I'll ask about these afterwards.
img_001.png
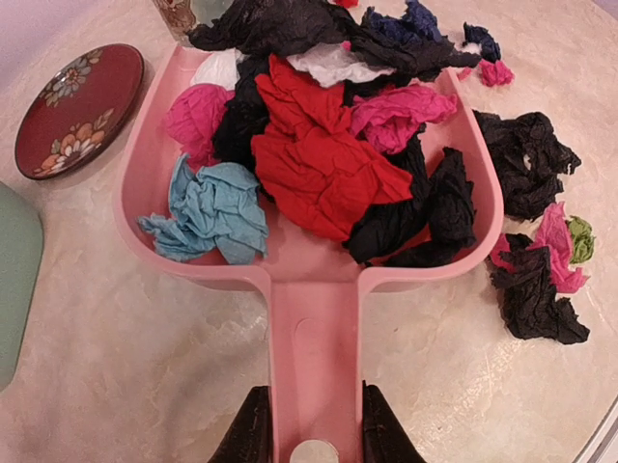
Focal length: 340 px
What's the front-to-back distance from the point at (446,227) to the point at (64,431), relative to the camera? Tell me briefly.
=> Around 7.2 cm, I think.
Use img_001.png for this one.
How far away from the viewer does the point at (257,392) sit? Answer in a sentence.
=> It's 7.8 cm away.
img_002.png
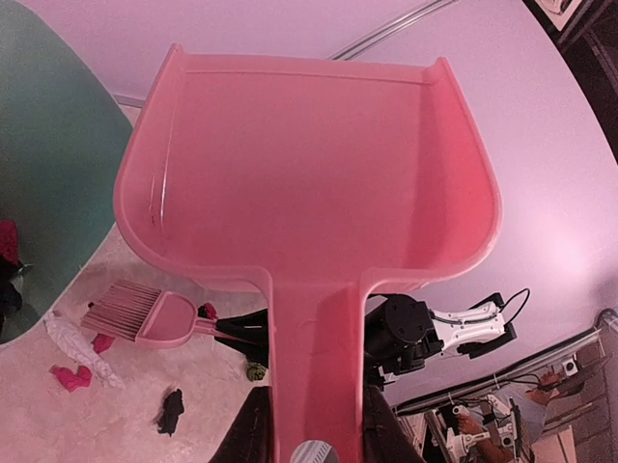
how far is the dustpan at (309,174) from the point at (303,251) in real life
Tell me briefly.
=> Somewhere around 3.4 cm.
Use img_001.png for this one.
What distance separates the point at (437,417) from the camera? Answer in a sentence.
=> I'd estimate 16.4 cm.
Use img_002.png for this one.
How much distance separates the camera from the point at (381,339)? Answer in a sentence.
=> I'd estimate 37.9 cm.
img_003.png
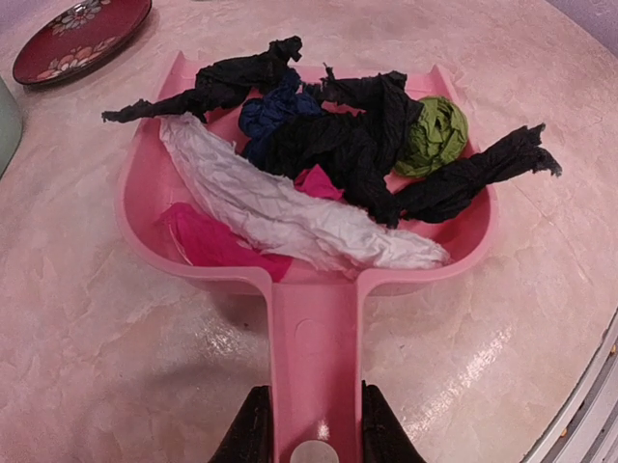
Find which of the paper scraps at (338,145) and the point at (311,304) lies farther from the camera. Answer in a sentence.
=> That's the paper scraps at (338,145).
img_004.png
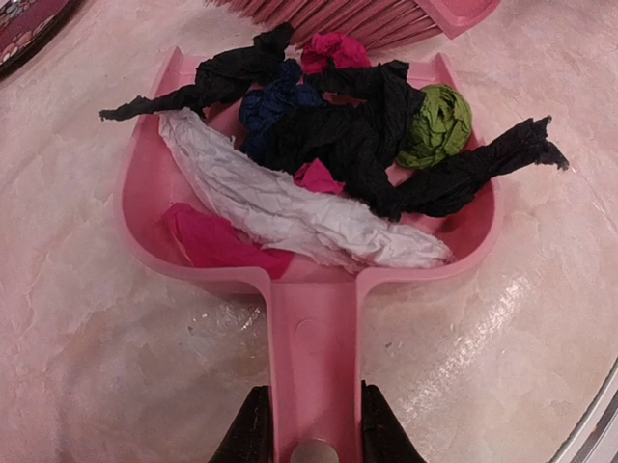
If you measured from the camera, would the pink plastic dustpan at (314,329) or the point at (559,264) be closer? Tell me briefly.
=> Closer: the pink plastic dustpan at (314,329)
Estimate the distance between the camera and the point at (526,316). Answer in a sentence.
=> The point at (526,316) sits about 12.3 cm away.
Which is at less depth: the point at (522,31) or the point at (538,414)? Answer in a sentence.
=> It's the point at (538,414).
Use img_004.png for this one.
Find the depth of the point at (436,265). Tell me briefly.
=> Somewhere near 10.8 cm.
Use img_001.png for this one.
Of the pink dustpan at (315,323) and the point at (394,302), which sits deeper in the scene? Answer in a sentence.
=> It would be the point at (394,302).
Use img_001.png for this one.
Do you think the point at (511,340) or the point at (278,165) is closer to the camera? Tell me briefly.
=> Closer: the point at (278,165)
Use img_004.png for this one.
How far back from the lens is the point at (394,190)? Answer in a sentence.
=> The point at (394,190) sits about 12.3 cm away.
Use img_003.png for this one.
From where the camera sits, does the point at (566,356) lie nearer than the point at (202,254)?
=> no
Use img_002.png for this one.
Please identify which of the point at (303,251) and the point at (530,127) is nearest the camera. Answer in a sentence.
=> It looks like the point at (303,251) is nearer.
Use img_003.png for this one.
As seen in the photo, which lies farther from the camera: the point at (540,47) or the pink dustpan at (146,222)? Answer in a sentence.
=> The more distant is the point at (540,47).
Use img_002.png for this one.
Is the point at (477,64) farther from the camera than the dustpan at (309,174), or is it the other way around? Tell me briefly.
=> Probably the point at (477,64).
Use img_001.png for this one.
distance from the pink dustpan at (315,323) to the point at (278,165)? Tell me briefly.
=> 4.9 cm or so.
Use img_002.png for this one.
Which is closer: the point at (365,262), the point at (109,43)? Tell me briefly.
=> The point at (365,262), it seems.
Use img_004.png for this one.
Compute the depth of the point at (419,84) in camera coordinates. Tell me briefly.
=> About 15.7 cm.
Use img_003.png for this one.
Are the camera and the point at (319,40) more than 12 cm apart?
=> yes
